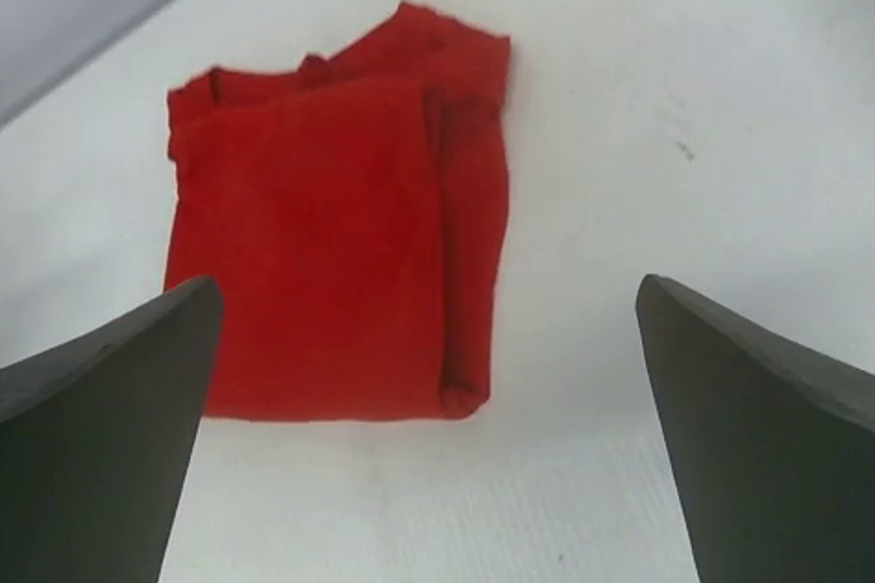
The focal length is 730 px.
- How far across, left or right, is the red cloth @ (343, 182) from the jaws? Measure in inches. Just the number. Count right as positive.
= -1.8
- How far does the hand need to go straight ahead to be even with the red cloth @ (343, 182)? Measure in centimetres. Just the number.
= 18.0
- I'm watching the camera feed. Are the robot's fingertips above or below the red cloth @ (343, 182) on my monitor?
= below
